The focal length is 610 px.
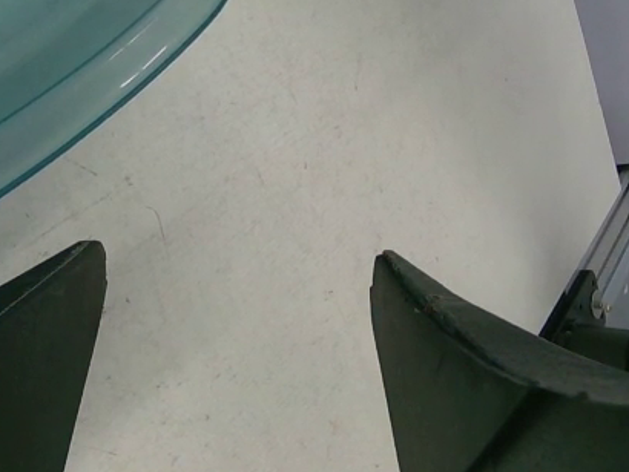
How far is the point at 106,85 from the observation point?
6.85 inches

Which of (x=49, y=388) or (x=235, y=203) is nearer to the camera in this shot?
(x=49, y=388)

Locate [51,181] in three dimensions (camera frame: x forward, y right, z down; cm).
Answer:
(23.9, -10.9, -2.2)

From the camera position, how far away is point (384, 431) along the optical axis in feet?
1.323

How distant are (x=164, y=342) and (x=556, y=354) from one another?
220 mm

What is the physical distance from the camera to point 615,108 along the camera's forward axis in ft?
2.435

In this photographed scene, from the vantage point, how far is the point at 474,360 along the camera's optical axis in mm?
84

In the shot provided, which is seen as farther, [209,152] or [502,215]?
[502,215]

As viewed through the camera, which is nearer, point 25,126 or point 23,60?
point 25,126

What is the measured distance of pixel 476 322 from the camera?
10.0 cm

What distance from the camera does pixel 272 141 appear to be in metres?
0.330

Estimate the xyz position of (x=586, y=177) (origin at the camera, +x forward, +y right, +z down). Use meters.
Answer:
(0.663, 0.287, -0.064)

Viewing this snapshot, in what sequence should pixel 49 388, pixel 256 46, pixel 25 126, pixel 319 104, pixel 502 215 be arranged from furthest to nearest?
pixel 502 215 > pixel 319 104 > pixel 256 46 > pixel 25 126 > pixel 49 388

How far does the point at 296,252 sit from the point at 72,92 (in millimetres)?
193

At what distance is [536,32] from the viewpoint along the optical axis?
581 millimetres

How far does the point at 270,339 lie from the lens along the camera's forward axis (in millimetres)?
330

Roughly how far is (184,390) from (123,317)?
50 mm

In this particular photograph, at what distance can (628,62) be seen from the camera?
704mm

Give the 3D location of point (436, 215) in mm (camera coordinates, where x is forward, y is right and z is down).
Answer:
(450, 88, -16)

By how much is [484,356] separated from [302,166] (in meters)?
0.270

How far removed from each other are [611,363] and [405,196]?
25.6cm

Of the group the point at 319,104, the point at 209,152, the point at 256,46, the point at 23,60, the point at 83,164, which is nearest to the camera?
the point at 23,60

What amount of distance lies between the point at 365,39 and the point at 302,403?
23.0cm
